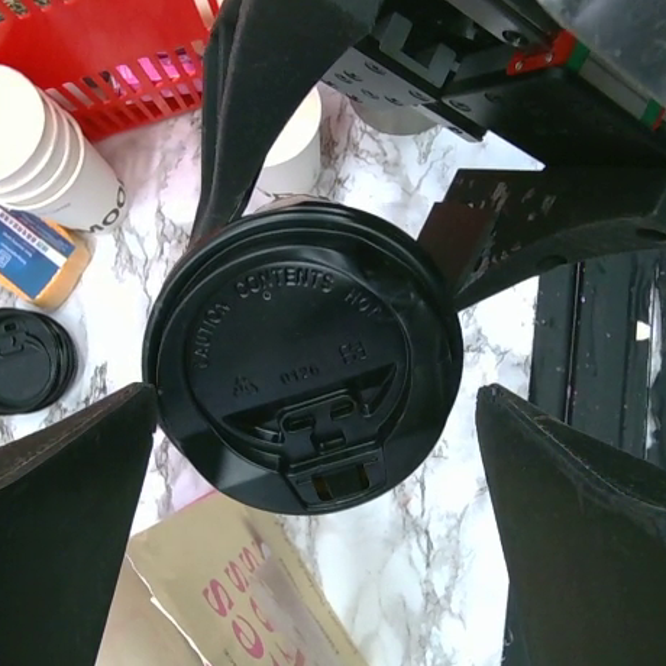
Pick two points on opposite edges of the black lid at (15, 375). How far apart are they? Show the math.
True span ≈ 9.0 cm
Edge pixels: (15, 309), (15, 413)
Apparent span = 413 - 309 = 104 px
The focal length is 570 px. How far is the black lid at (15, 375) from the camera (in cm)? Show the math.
Distance from the camera = focal length · true span / apparent span = 570 · 9.0 / 104 = 49.3 cm
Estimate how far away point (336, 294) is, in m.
0.142
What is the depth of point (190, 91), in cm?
51.2
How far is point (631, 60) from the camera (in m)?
0.069
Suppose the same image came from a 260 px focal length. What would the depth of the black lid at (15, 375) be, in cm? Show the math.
Distance from the camera = focal length · true span / apparent span = 260 · 9.0 / 104 = 22.5 cm
